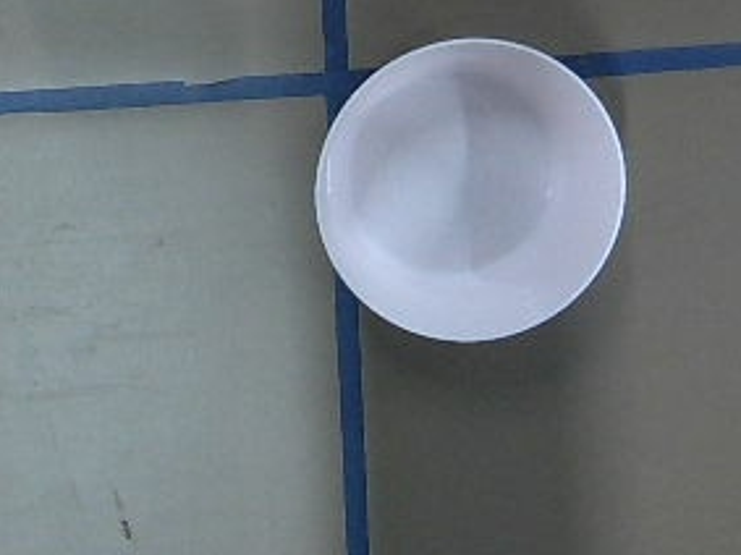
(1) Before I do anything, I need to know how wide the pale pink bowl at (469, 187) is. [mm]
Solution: The physical width of the pale pink bowl at (469, 187) comes out to 118mm.
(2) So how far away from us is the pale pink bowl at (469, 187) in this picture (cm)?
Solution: The depth of the pale pink bowl at (469, 187) is 48.2cm.
